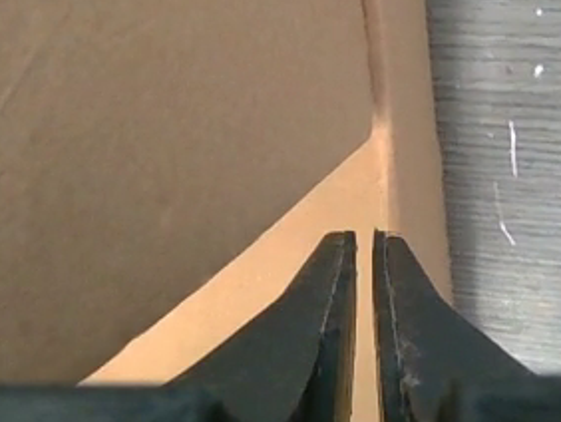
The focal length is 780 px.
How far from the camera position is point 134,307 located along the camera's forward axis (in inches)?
4.09

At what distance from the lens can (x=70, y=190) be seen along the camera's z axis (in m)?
0.09

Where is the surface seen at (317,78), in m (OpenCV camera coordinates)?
(0.008, -0.027, 0.159)

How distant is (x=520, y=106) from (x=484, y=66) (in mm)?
16

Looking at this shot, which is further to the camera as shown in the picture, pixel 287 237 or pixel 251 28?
pixel 287 237

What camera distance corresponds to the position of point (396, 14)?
199 mm

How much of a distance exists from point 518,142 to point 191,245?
0.484 ft

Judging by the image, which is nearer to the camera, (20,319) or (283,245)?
(20,319)

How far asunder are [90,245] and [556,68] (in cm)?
17.3

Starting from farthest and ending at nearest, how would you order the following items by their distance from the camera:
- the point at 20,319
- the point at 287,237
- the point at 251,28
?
the point at 287,237 > the point at 251,28 > the point at 20,319

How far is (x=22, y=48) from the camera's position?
0.290ft

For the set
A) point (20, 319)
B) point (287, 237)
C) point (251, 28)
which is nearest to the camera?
point (20, 319)

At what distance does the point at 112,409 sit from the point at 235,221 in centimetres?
9.1

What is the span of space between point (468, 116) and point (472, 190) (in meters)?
0.02

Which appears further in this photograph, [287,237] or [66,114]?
[287,237]

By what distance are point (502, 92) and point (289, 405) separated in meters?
0.18

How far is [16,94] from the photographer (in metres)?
0.09

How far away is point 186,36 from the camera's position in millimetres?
117

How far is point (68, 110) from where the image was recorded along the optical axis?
9.4cm

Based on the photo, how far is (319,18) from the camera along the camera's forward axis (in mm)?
162

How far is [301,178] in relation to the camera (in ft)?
0.49

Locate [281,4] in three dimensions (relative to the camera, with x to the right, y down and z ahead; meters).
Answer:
(0.000, -0.039, 0.146)

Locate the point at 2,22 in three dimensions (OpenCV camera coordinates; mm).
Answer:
(-30, -20, 86)
